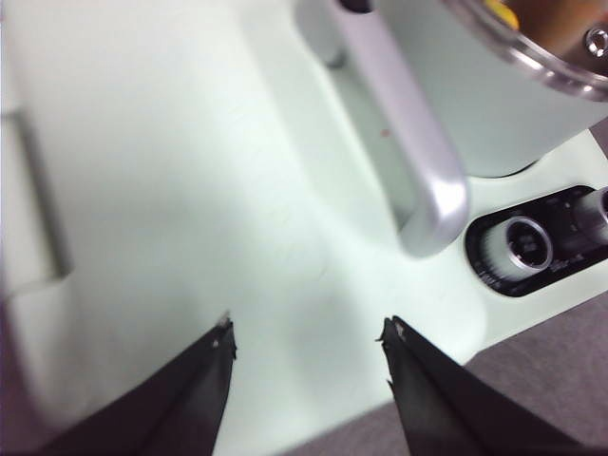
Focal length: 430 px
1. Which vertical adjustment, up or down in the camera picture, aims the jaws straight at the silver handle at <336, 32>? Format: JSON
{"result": "up"}
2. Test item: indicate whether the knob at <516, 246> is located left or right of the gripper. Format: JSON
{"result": "right"}
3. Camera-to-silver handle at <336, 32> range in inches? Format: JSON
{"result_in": 7.8}
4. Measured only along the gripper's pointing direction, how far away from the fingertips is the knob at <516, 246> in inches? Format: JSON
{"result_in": 4.5}
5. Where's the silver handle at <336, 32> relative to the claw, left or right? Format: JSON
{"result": "right"}
